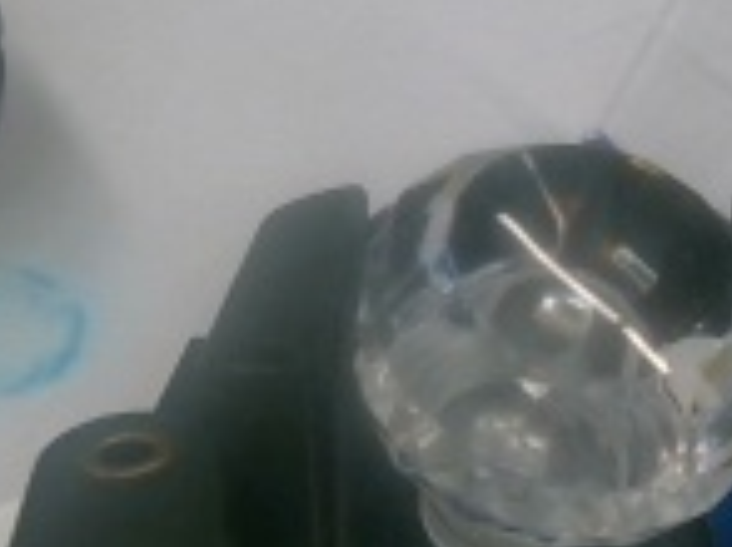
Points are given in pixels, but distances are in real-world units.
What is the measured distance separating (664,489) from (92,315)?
0.748ft

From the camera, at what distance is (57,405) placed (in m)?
0.26

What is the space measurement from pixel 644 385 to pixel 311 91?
0.29 metres

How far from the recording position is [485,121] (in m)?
0.35

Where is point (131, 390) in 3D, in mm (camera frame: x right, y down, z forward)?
(-56, 28, 268)

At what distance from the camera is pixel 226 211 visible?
1.023 feet

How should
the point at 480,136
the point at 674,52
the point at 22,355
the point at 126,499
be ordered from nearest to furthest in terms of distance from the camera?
the point at 126,499, the point at 22,355, the point at 674,52, the point at 480,136

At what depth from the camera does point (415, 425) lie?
0.258ft

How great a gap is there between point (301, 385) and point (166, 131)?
270mm

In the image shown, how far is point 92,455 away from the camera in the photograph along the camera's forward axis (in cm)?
7.2

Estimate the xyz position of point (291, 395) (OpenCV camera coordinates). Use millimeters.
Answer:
(-5, 8, 75)

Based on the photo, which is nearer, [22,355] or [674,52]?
[22,355]

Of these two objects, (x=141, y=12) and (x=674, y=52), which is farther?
(x=141, y=12)

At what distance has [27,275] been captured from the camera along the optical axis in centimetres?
29.2

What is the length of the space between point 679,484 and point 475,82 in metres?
0.30

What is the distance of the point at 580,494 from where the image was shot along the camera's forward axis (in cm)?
7.5

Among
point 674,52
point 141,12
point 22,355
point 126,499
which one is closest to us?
point 126,499

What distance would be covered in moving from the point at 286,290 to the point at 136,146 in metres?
0.25

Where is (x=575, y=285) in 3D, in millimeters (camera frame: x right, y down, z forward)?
(16, 1, 80)

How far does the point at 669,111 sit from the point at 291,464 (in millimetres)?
259

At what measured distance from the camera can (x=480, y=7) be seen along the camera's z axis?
391 mm

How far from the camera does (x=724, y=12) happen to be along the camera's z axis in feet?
0.94
